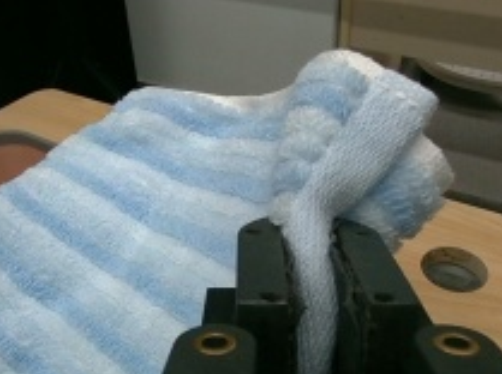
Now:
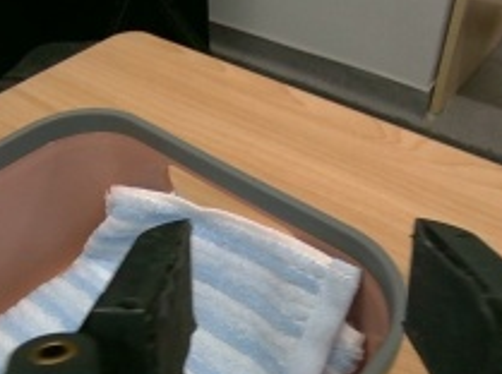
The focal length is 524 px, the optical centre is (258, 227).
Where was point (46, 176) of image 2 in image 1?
out of view
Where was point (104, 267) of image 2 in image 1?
[16, 230]
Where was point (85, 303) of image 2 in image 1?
[2, 249]
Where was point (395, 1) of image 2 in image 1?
[290, 54]
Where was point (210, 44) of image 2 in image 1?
hidden
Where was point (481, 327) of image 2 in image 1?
on the gripper
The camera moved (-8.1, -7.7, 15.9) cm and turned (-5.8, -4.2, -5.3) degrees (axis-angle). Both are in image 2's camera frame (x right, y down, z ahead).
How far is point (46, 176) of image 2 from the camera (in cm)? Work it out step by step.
Match in image 1: out of view, so can't triangulate
Depth ~ 25.9 cm
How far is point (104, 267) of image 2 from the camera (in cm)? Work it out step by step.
Match in image 1: (16, 230)
Lens distortion: small
Corrected for the turn = (16, 230) rotated by (5.8, 4.2, 5.3) degrees = (63, 157)
Disparity in y = 157 - 267 = -110 px
Pixels from centre = 157 - 227 = -70 px
Depth = (focal length * move down - pixels from centre * move ahead) / disparity = (524 * (-7.7) - (-70) * 15.9) / (-110) = (-4034.8 - (-1113)) / (-110) = -2921.8 / (-110) = 26.6 cm
